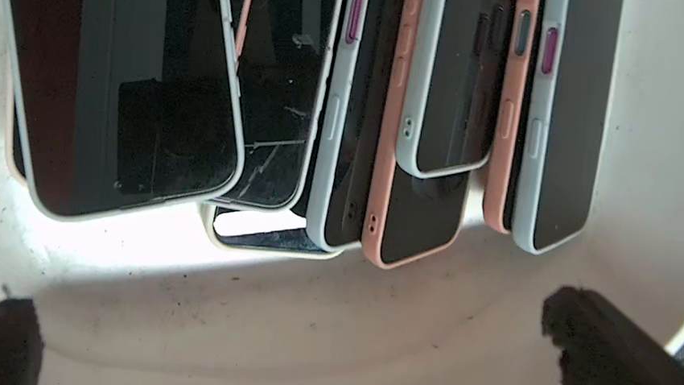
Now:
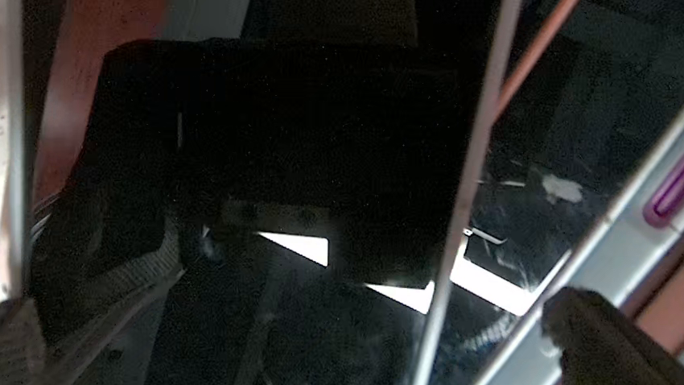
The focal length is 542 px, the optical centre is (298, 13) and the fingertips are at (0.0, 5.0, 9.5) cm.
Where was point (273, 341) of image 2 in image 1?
[162, 128]
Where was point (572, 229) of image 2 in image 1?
[315, 62]
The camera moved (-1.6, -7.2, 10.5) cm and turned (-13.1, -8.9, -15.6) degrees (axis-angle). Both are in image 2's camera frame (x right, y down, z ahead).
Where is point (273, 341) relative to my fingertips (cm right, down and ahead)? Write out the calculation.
Same point in image 1: (162, 128)
Lens distortion: small
Corrected for the turn = (162, 128) rotated by (13.1, 8.9, 15.6) degrees = (241, -25)
Parallax in y = -25 - 341 = -366 px
Pixels from centre = -25 - 13 = -38 px
Depth = (focal length * move down - pixels from centre * move ahead) / parallax = (542 * (-7.2) - (-38) * 10.5) / (-366) = (-3902.4 - (-399)) / (-366) = -3503.4 / (-366) = 9.6 cm
Right of the camera: about -0.5 cm
Down from the camera: about 5.4 cm
From the fingertips = (right, down, depth) - fingertips = (-0.5, 5.4, 9.6) - (0.0, 5.0, 9.5) = (-0.5, 0.4, 0.1) cm
Is that point where the fingertips would close? yes
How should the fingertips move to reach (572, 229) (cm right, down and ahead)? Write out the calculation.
Same point in image 1: (315, 62)
Lens distortion: small
Corrected for the turn = (315, 62) rotated by (13.1, 8.9, 15.6) degrees = (403, -47)
Parallax in y = -47 - 229 = -276 px
Pixels from centre = -47 - 13 = -60 px
Depth = (focal length * move down - pixels from centre * move ahead) / parallax = (542 * (-7.2) - (-60) * 10.5) / (-276) = (-3902.4 - (-630)) / (-276) = -3272.4 / (-276) = 11.9 cm
Right of the camera: about 6.1 cm
Down from the camera: about 4.4 cm
From the fingertips = (right, down, depth) - fingertips = (6.1, 4.4, 11.9) - (0.0, 5.0, 9.5) = (6.1, -0.6, 2.4) cm
Is that point where the fingertips would close? no
